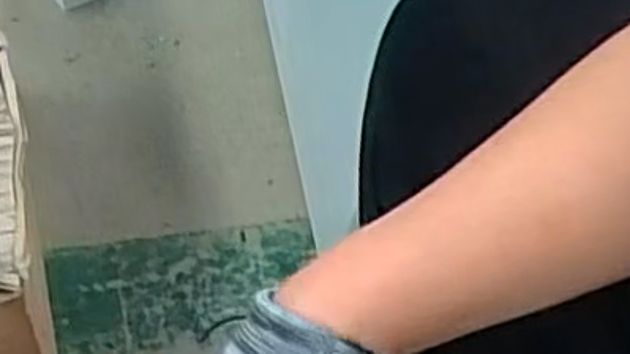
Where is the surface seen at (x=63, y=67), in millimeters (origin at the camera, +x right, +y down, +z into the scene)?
(-273, -120, 1031)

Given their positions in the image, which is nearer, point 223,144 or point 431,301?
point 431,301

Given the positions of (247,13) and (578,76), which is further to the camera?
(247,13)

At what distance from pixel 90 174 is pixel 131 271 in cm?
11.4

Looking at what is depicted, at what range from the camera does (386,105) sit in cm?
48.2

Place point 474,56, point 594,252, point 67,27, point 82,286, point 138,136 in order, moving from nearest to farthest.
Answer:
point 594,252 < point 474,56 < point 82,286 < point 138,136 < point 67,27

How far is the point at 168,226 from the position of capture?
917mm

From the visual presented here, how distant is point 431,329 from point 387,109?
15.0 centimetres

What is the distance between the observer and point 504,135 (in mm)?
362

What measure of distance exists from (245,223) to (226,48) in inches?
9.37

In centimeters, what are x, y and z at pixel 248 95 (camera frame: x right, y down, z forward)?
(-7.0, -8.5, 101.8)

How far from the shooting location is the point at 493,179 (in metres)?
0.349

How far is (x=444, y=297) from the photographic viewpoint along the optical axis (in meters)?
0.353

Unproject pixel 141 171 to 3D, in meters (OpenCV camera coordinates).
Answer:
(-0.171, -0.006, 0.940)

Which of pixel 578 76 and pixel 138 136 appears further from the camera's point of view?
pixel 138 136

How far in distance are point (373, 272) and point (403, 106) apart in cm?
15.2

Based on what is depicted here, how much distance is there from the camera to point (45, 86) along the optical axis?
100.1 centimetres

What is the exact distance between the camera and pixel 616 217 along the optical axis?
345 millimetres

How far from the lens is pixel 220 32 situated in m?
1.081

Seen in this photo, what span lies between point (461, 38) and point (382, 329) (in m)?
0.171

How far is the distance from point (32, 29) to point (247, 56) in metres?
0.246

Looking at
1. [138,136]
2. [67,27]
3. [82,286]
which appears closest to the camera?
[82,286]

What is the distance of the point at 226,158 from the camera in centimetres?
96.6
